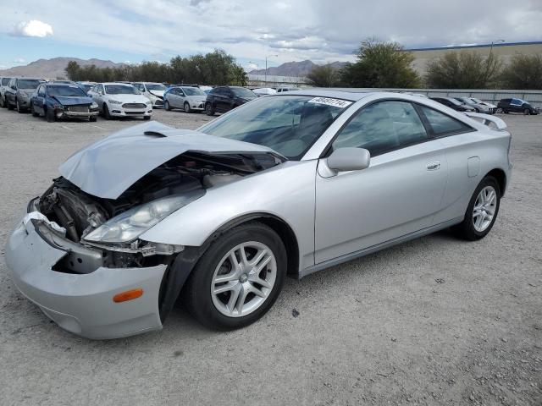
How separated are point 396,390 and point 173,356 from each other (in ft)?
4.11

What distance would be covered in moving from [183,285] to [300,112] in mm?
1750

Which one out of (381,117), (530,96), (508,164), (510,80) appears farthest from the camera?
(510,80)

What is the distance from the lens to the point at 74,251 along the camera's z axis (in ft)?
7.86

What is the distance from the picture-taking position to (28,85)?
20.9m

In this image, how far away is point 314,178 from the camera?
288 cm

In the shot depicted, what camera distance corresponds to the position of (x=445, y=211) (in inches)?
153

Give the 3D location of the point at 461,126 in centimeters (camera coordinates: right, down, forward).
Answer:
(184, -74, 414)

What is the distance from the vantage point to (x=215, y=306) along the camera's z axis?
2580 mm

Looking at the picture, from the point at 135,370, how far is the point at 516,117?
37.0 meters

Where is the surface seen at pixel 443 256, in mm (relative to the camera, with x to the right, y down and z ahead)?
(1611, 503, 4016)

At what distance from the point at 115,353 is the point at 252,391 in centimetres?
86

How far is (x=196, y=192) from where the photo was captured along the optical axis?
8.45ft

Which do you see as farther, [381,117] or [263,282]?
[381,117]

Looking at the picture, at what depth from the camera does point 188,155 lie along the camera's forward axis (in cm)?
272

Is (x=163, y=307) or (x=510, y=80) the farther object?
(x=510, y=80)

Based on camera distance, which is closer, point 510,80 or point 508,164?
point 508,164

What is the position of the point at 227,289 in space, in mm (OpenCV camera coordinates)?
(-267, 531, 2629)

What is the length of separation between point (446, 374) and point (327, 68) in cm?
6533

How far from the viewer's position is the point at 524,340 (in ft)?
8.99

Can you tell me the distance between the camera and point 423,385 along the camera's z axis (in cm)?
230

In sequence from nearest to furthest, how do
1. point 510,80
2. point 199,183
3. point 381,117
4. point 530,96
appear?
point 199,183, point 381,117, point 530,96, point 510,80

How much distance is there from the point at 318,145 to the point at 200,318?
1.41 m
